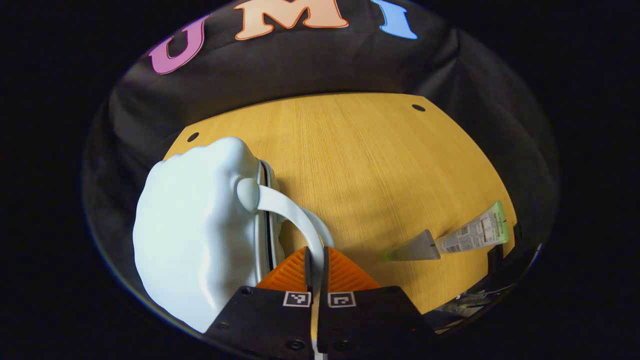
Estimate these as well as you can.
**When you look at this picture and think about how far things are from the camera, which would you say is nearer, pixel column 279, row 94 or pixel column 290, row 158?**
pixel column 290, row 158

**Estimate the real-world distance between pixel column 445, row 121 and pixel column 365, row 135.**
~14.3 inches

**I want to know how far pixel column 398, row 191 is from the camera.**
~10.6 inches

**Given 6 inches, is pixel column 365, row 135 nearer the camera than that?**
no

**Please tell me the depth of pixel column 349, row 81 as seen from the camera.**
~18.1 inches

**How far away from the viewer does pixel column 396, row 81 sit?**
~18.0 inches

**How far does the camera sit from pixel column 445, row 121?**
~15.8 inches

